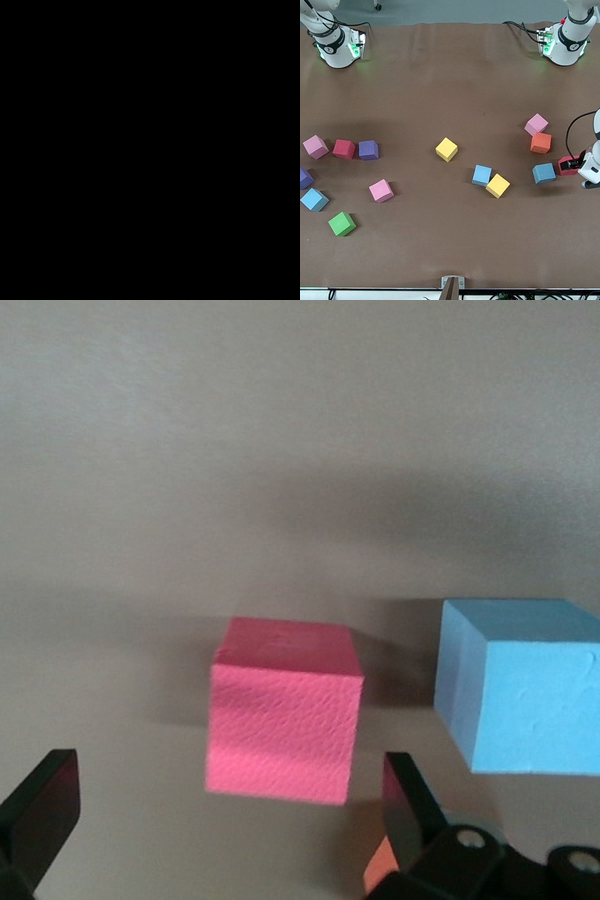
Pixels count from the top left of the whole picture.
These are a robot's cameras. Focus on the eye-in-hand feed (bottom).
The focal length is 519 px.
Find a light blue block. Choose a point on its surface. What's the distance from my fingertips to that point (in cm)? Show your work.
Where the fingertips would meet: at (230, 781), depth ≈ 16.4 cm
Light blue block: at (538, 687), depth ≈ 20.5 cm
Ahead = object depth − fingertip depth = 20.5 − 16.4 = 4.1 cm
Right of the fingertips ≈ 12.0 cm
Down from the fingertips ≈ -2.2 cm
Total distance = √(ahead² + right² + down²) = √(4.1² + 12.0² + (-2.2)²) = 12.9 cm
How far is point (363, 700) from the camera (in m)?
0.27
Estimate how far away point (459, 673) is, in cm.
23.4
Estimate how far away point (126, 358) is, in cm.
23.4
